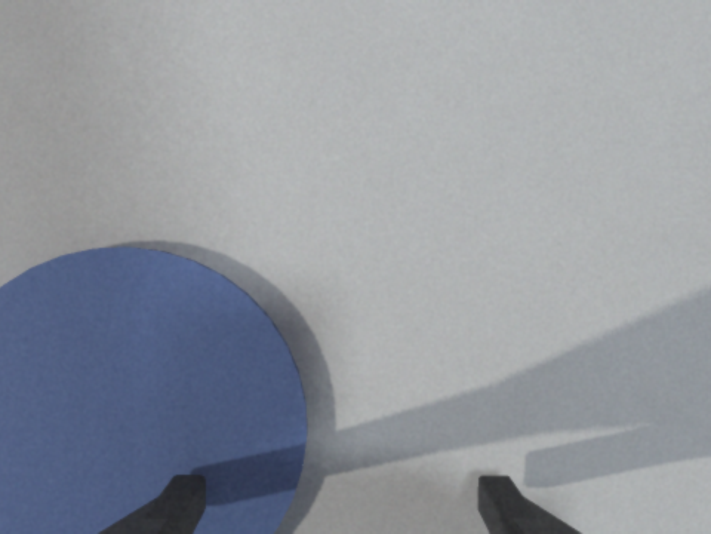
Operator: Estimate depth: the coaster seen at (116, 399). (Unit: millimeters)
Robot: 147mm
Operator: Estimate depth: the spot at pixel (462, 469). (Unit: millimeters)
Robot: 155mm
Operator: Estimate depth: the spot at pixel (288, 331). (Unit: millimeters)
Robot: 152mm
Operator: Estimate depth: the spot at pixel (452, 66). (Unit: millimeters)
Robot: 152mm
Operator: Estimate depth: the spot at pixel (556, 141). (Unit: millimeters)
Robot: 154mm
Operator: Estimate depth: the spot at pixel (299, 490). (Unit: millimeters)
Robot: 153mm
